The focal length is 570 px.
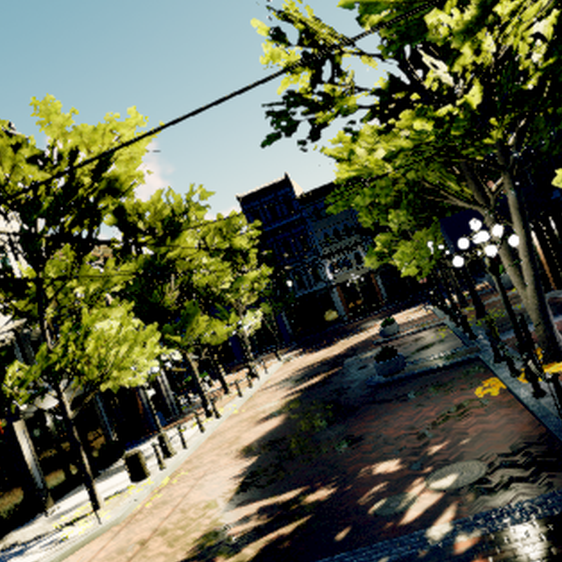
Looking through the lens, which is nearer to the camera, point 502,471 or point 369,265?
point 502,471

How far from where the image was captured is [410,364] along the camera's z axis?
19426mm

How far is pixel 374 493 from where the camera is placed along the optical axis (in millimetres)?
9881

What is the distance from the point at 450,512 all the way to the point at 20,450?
15.0m

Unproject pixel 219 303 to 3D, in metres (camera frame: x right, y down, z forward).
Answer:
(-3.86, 1.44, 36.01)

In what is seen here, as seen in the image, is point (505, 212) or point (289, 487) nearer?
point (289, 487)

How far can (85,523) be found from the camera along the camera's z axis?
14.7 meters

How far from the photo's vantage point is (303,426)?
16.9 meters

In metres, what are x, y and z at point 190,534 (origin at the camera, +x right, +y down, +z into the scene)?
(-1.80, 5.06, 11.39)

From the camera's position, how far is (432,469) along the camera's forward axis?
32.6ft

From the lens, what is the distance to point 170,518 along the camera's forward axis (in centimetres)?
1296

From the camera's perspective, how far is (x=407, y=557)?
734 centimetres

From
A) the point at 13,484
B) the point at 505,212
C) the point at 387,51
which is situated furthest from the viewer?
the point at 505,212

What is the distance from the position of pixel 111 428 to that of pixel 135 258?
23.9 ft

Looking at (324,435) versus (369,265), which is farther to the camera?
(369,265)

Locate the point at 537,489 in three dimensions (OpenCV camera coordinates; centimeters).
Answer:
(354, 287, 782)

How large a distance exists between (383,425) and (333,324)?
38048 millimetres

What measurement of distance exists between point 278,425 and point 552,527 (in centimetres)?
1236

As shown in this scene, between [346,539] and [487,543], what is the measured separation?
2.31 meters

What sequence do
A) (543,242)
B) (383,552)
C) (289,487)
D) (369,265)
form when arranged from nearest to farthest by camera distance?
(383,552)
(289,487)
(543,242)
(369,265)

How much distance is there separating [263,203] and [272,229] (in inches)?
105

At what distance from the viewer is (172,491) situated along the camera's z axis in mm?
15291

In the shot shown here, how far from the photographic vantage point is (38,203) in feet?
46.9
